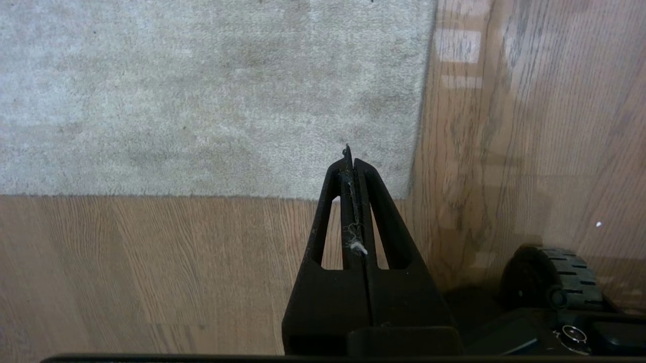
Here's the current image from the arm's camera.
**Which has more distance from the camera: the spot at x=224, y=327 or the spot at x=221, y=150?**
spot at x=224, y=327

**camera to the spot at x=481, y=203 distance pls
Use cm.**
51.0

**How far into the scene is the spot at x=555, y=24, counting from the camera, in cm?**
40.8

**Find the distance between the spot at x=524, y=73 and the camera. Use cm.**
43.2

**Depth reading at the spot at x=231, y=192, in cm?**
50.7

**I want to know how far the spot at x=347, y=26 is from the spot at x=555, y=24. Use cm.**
26.5

